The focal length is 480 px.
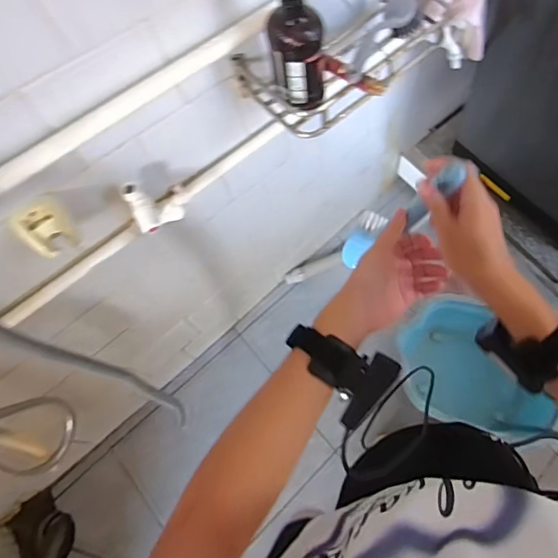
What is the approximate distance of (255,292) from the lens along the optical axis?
141.6 cm

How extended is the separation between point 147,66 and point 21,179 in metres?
0.184

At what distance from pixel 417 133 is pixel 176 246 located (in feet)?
2.850

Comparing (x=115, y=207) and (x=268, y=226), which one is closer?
(x=115, y=207)

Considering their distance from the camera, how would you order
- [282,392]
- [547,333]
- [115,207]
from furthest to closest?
[115,207]
[282,392]
[547,333]

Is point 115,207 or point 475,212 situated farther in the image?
point 115,207

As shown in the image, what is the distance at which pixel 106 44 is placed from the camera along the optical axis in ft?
1.711

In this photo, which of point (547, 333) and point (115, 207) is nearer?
point (547, 333)

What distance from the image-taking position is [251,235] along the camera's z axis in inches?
45.89

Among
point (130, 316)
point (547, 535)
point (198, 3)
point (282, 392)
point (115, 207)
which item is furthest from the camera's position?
point (130, 316)

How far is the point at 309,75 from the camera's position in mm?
583

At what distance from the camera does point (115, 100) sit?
58.3cm

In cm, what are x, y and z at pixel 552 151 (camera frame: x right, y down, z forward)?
(62.6, -28.8, 97.6)

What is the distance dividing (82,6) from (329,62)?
0.298 meters

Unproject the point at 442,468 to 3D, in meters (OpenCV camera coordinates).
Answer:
(0.213, 0.234, 0.643)

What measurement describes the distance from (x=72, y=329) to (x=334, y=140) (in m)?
0.614

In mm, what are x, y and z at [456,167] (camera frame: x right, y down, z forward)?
(148, -94, 372)

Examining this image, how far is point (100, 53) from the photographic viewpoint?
1.734 feet

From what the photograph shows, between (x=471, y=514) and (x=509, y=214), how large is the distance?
1123 mm

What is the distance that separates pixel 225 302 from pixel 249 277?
0.088 m

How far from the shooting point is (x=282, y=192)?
108.0 cm

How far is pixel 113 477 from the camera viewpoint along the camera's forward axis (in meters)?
1.440

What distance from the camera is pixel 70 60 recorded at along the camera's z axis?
1.697 feet
